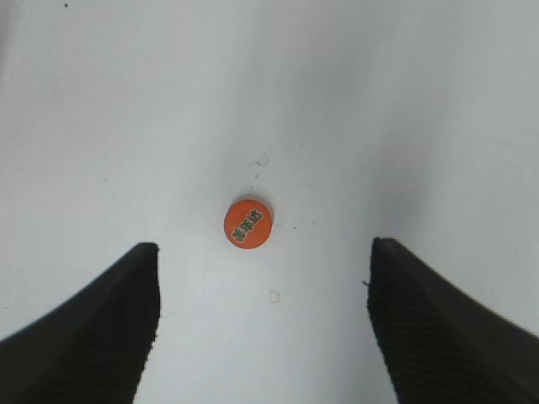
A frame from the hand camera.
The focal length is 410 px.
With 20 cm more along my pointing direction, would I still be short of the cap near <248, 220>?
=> No
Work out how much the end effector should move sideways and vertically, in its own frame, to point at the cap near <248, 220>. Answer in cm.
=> Left by 0.9 cm, then down by 4.4 cm
